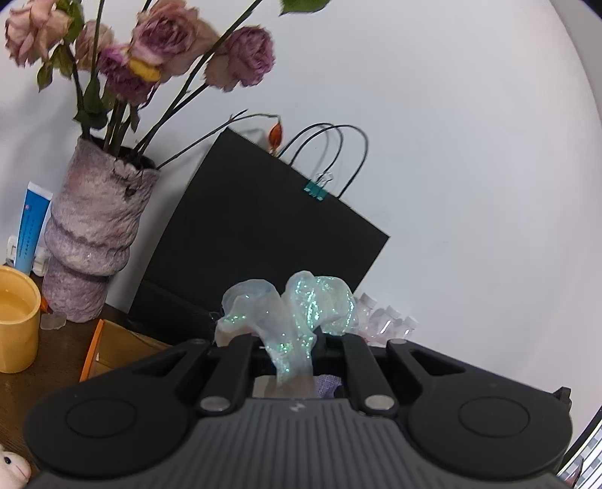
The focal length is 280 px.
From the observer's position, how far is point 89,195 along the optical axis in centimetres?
24.0

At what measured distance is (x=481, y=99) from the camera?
469 millimetres

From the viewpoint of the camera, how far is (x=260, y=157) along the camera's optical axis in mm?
296

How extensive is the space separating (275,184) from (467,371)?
10.93 inches

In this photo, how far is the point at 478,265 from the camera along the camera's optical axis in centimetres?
61.4

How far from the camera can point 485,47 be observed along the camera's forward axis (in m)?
0.427

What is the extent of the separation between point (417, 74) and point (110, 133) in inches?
19.92

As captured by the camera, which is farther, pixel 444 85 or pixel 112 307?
pixel 444 85

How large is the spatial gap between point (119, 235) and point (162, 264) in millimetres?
68

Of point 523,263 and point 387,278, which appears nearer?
point 387,278

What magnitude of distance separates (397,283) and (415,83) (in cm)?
40.0

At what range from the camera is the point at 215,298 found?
32.5 centimetres

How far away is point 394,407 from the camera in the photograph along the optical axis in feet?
0.184

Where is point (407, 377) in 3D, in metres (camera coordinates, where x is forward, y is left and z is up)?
(0.072, -0.032, -0.037)

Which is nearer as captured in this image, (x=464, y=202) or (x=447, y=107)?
(x=447, y=107)

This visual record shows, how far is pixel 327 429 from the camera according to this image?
5.0 centimetres

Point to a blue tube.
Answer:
(32,226)

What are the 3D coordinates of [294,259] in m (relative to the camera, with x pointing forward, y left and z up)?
(0.340, 0.005, -0.008)

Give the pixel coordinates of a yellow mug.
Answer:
(17, 324)
